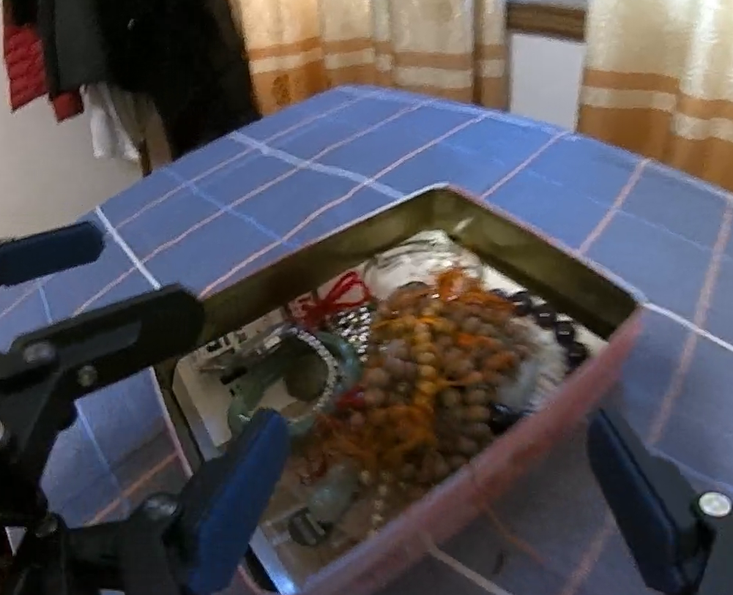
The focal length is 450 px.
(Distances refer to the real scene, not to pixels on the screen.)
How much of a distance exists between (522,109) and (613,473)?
2.958ft

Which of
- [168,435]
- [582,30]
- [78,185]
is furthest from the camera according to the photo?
[78,185]

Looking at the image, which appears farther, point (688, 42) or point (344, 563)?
point (688, 42)

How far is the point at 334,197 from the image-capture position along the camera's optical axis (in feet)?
1.171

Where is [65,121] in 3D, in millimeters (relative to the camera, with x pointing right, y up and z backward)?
(-824, 455, -935)

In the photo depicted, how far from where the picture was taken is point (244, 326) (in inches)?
9.68

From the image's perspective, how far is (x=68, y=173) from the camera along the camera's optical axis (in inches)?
39.51

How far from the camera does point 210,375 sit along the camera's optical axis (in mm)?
232

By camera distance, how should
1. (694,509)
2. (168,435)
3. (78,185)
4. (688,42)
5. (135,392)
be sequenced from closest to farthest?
1. (694,509)
2. (168,435)
3. (135,392)
4. (688,42)
5. (78,185)

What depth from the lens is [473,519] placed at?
163 millimetres

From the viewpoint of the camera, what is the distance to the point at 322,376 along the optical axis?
8.79 inches

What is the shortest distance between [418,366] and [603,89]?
2.188 ft

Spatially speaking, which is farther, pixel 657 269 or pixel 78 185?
pixel 78 185

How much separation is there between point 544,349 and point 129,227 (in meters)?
0.373

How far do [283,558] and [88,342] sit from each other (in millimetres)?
121

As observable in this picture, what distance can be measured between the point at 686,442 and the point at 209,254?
0.331 metres

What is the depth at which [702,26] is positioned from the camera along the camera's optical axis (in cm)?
39.2

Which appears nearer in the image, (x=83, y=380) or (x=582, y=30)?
(x=83, y=380)

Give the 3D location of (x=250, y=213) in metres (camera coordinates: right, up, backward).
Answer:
(-0.098, 0.069, -0.362)

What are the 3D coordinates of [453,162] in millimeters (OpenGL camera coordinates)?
(75, 120, -377)

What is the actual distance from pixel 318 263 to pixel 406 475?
134 millimetres

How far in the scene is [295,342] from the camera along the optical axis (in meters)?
0.228

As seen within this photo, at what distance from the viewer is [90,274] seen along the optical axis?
338 millimetres
